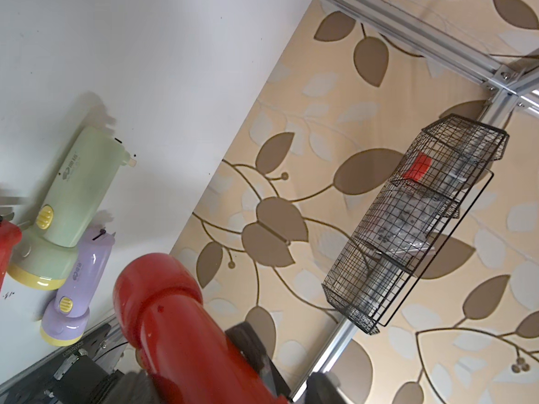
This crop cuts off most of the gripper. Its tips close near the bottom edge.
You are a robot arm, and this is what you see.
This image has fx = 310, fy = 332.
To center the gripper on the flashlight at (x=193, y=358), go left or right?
left

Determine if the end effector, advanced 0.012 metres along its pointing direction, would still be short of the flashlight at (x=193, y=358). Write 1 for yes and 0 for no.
1

